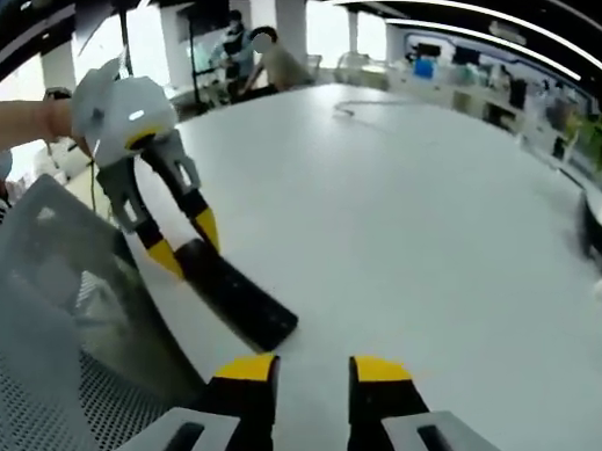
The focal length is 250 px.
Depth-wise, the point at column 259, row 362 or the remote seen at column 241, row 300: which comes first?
point at column 259, row 362
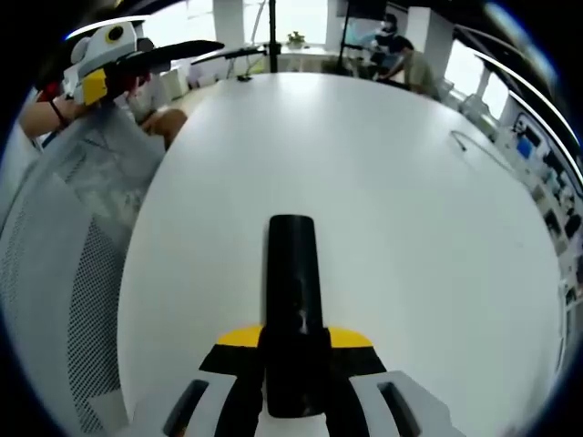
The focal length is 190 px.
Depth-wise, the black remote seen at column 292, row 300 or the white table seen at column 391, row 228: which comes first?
black remote
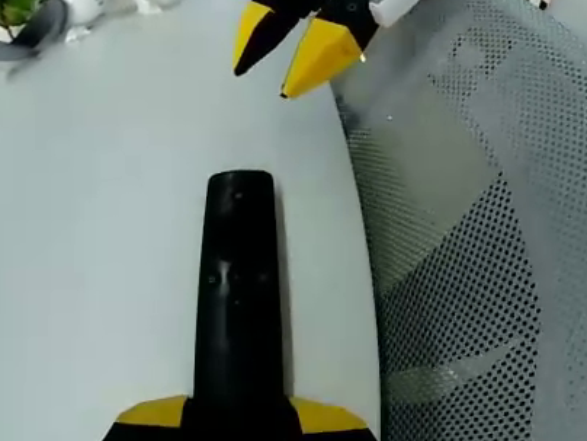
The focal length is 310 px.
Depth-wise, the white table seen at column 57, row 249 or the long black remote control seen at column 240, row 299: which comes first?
long black remote control
